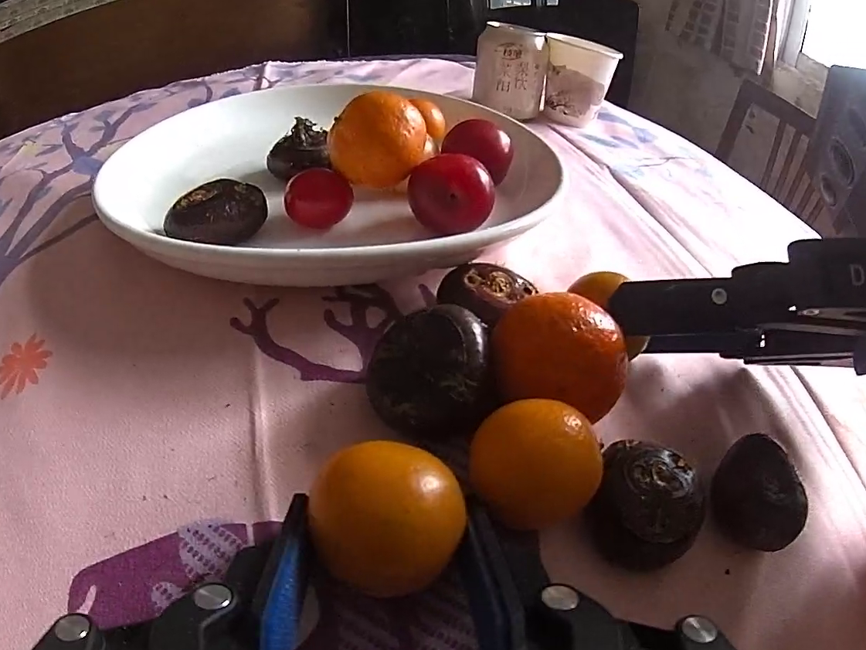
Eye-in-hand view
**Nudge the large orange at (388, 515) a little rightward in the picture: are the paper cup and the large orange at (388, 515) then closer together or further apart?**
closer together

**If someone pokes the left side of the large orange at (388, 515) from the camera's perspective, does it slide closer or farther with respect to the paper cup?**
closer

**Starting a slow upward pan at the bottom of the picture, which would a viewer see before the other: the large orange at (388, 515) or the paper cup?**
the large orange

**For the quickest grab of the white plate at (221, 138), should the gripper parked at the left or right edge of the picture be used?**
left

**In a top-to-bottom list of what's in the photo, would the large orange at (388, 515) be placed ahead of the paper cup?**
no

